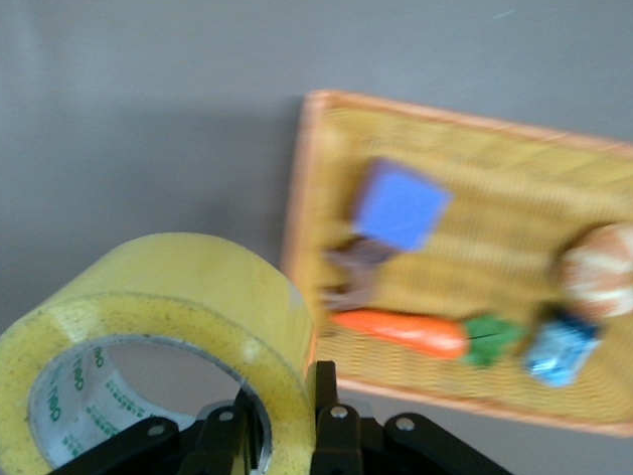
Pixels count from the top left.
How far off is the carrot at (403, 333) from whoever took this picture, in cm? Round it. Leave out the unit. 43
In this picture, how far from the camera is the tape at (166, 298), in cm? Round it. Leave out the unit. 11
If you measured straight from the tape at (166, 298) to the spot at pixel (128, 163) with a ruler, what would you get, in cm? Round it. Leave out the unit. 36
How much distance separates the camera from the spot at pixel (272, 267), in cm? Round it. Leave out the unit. 15
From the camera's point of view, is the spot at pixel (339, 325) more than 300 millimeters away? yes
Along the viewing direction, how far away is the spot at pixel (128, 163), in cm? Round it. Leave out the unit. 42
